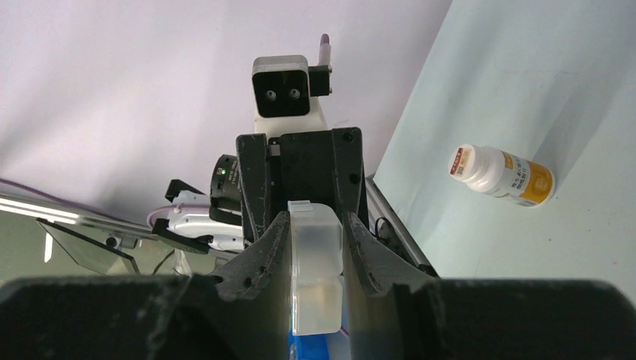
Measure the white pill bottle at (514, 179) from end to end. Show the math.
Physical span ≈ 11.4 cm
Edge pixels: (451, 158), (553, 192)
Span in pixels = √((553 − 451)² + (192 − 158)²) = 108 px
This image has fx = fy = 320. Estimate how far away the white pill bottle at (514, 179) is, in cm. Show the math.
Depth = focal length × physical span ÷ span in pixels = 320 × 11.4 ÷ 108 = 33.8 cm
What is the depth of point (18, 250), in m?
0.932
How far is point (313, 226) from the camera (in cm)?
14.1
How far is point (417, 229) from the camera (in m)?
0.573
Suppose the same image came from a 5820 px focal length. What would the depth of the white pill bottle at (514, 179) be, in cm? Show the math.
Depth = focal length × physical span ÷ span in pixels = 5820 × 11.4 ÷ 108 = 614.3 cm
